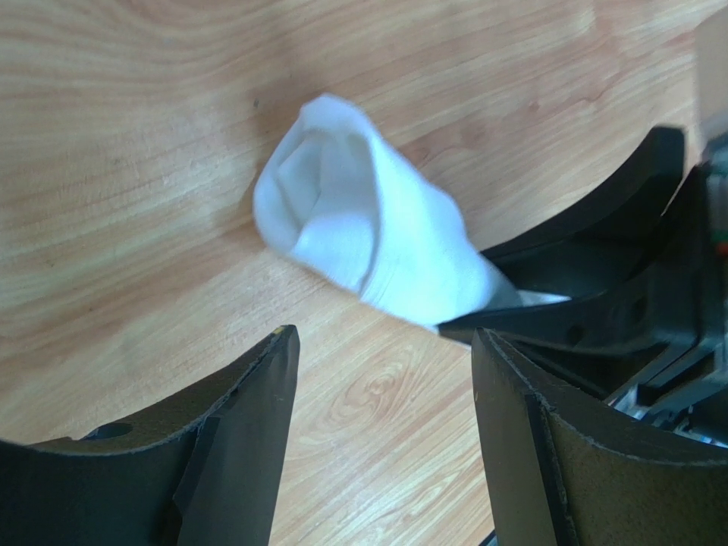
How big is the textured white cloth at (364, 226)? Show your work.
Real size ≈ 10.0 cm
Edges: (279, 144), (456, 316)
Apparent size = √((456 − 279)² + (316 − 144)²) = 247 px
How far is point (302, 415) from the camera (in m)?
0.23
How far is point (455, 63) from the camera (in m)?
0.24
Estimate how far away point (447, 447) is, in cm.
29.4
